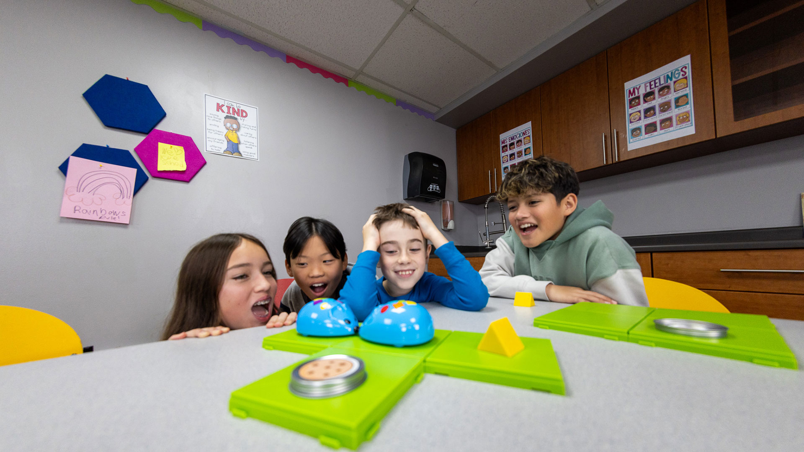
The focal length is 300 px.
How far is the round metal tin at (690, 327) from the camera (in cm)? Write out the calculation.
Opposite edges: (654, 323), (727, 332)
Actual size ≈ 10.0 cm
Size in the image = √((727 - 654)² + (332 - 323)²) = 74 px
Distance = focal length × actual size / size in the image = 300 × 10.0 / 74 = 40.5 cm
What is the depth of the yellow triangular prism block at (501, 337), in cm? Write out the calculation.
Opposite edges: (478, 349), (513, 328)
Actual size ≈ 5.0 cm
Size in the image = √((513 - 478)² + (349 - 328)²) = 41 px
Distance = focal length × actual size / size in the image = 300 × 5.0 / 41 = 36.6 cm
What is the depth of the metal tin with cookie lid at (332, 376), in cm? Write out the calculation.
Opposite edges: (288, 386), (364, 367)
Actual size ≈ 7.0 cm
Size in the image = √((364 - 288)² + (386 - 367)²) = 78 px
Distance = focal length × actual size / size in the image = 300 × 7.0 / 78 = 26.9 cm
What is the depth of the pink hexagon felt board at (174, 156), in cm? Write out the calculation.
Opposite edges: (148, 133), (192, 177)
Actual size ≈ 32.3 cm
Size in the image = √((192 - 148)² + (177 - 133)²) = 62 px
Distance = focal length × actual size / size in the image = 300 × 32.3 / 62 = 156.3 cm
